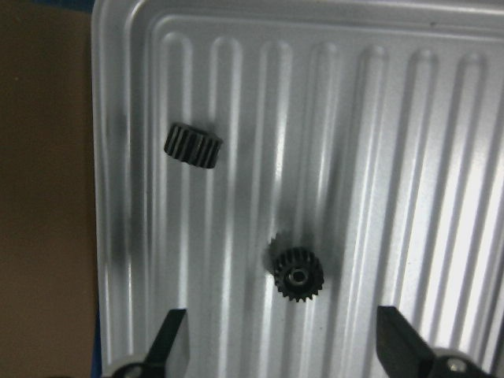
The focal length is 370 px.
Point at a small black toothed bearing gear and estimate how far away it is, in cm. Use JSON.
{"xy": [298, 272], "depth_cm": 16.2}
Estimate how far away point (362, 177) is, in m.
0.16
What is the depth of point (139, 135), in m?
0.15
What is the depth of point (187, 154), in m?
0.14
